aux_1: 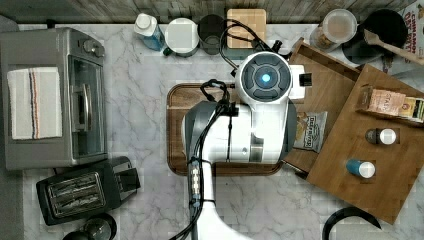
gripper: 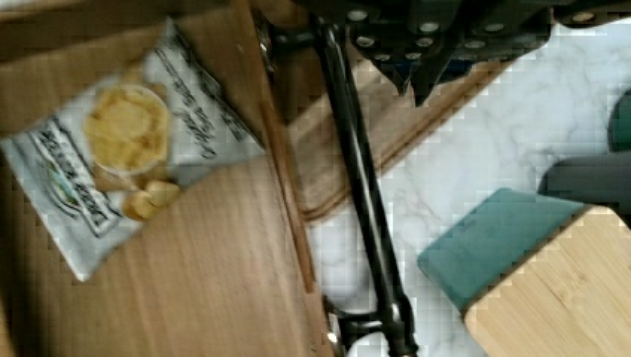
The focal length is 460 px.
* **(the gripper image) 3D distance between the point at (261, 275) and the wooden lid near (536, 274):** 22.0 cm.
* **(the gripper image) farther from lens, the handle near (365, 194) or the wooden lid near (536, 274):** The handle.
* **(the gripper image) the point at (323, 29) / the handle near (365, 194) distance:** 12.6 cm.
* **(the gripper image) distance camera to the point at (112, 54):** 39.2 cm.
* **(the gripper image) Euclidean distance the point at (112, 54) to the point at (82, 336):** 24.6 cm.
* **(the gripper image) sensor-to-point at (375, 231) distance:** 34.5 cm.
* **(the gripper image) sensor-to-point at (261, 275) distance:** 40.0 cm.
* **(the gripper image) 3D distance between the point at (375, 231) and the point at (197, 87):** 17.6 cm.
